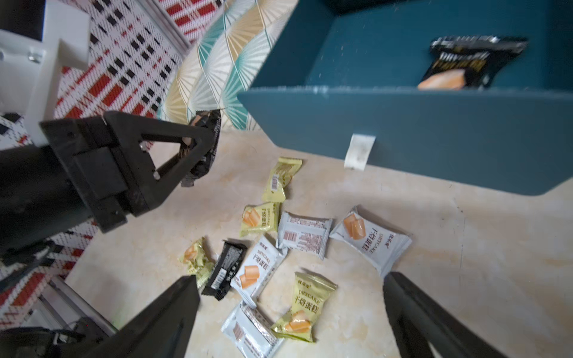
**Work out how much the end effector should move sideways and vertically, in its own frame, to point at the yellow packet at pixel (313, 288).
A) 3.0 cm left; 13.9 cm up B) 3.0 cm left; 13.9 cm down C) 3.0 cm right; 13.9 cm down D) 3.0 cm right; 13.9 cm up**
C

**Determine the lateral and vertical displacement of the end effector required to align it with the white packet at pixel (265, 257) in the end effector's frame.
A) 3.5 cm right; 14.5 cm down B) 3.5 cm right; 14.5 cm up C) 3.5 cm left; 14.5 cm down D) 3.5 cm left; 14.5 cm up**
C

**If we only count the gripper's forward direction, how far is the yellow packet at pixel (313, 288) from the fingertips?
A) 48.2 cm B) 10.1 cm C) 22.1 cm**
B

